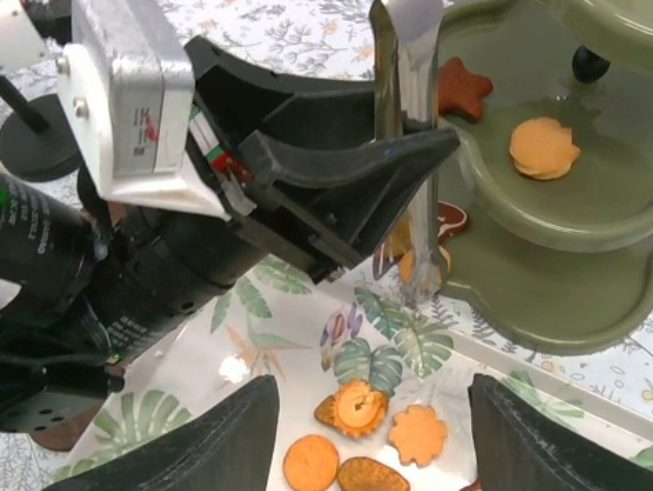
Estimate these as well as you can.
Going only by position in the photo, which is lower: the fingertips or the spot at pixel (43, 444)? the spot at pixel (43, 444)
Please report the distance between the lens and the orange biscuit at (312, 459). 404 mm
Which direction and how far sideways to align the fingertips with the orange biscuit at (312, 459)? left by 48 mm
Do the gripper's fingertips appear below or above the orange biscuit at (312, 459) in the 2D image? above
